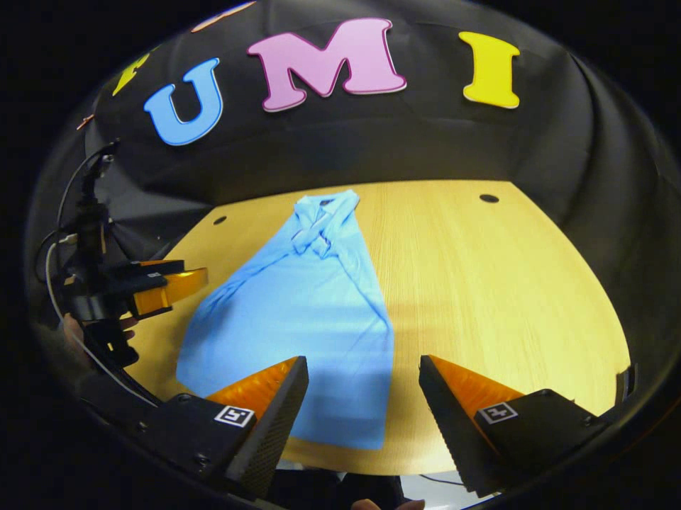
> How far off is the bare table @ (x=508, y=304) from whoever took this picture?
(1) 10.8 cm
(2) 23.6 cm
(2) 23.6 cm
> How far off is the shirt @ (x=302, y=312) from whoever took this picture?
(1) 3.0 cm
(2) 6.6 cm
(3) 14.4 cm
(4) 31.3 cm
(4) 31.3 cm
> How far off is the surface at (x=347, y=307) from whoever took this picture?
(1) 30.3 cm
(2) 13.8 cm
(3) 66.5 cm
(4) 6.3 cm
(1) 30.3 cm
